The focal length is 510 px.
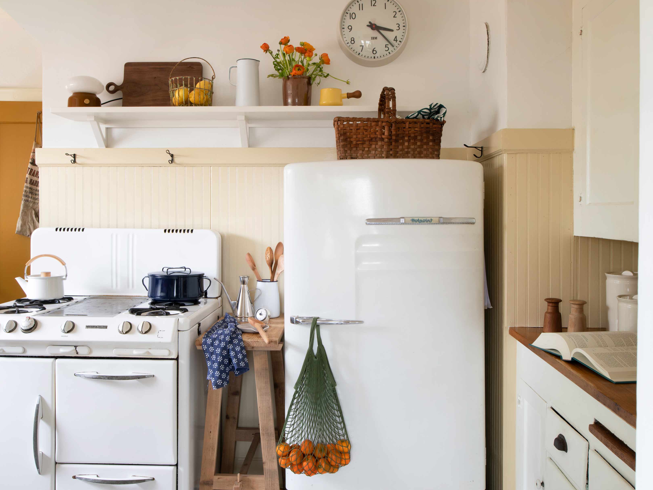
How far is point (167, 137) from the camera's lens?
247 centimetres

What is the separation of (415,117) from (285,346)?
105 centimetres

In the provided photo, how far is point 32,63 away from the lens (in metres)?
2.91

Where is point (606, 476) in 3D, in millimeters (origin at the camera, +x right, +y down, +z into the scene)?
(651, 538, 1215)

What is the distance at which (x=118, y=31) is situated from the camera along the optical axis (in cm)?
244

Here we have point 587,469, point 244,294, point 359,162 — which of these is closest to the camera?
point 587,469

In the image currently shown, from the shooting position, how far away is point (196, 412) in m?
2.15

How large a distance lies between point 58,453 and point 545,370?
1726mm

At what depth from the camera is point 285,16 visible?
2.43 metres

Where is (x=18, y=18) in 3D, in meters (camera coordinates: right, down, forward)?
(-1.48, -1.09, 2.43)

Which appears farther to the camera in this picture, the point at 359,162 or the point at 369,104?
the point at 369,104

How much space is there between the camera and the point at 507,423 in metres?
1.97

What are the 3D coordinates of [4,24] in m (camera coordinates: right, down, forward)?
(-1.85, -1.26, 2.90)

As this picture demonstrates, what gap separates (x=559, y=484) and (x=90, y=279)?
6.85ft

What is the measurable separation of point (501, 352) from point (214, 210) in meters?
1.43

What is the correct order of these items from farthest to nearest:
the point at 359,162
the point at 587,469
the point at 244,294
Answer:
the point at 244,294
the point at 359,162
the point at 587,469

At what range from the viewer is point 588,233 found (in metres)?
1.85

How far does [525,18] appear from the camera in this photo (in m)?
1.95

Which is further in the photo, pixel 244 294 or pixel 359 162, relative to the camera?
pixel 244 294

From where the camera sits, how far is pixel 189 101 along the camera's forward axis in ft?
7.53

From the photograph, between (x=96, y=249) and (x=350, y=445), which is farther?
(x=96, y=249)

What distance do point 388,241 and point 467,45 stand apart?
120 centimetres

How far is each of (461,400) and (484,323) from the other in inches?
16.3
